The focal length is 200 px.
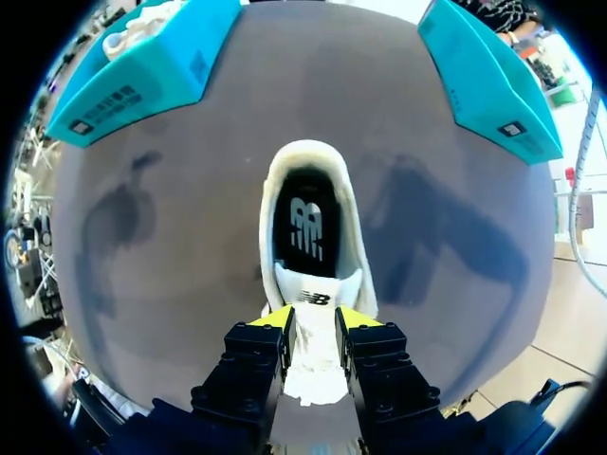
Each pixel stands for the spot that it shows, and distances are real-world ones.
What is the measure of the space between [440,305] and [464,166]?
0.749 feet

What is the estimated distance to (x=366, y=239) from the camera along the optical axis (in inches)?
9.24

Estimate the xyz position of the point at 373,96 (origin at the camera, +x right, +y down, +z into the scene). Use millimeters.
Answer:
(80, -196, 229)

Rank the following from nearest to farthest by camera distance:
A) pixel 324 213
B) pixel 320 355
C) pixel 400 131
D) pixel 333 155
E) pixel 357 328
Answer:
pixel 357 328 < pixel 333 155 < pixel 320 355 < pixel 324 213 < pixel 400 131

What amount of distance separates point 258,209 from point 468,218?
0.31 metres

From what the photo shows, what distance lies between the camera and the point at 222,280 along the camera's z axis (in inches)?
8.58

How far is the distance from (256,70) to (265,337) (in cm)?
31.8

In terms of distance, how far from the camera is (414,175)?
0.24 meters

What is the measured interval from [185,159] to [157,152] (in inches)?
2.31

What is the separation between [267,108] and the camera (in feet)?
0.70

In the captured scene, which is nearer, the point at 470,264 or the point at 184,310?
the point at 184,310

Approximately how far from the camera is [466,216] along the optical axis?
0.827 feet

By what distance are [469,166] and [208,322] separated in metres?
0.46

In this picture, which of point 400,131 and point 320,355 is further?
point 400,131

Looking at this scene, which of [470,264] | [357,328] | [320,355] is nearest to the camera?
[357,328]

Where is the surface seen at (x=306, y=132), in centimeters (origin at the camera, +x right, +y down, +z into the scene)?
(-1.2, -12.3, 22.2)

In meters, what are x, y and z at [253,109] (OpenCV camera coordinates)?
(-0.081, -0.159, 0.213)

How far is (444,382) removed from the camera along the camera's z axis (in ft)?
0.87

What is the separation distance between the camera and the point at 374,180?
0.764 ft

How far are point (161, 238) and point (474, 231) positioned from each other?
0.47 m

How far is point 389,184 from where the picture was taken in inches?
9.27

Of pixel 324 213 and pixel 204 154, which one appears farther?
pixel 204 154

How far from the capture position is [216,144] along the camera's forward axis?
21.0 centimetres
